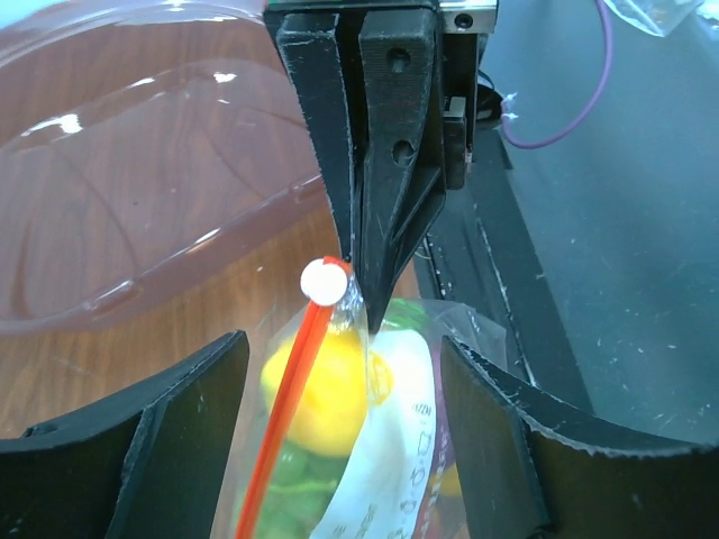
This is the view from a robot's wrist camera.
Fingertips to the bag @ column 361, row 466, what's the distance?

7.6cm, roughly.

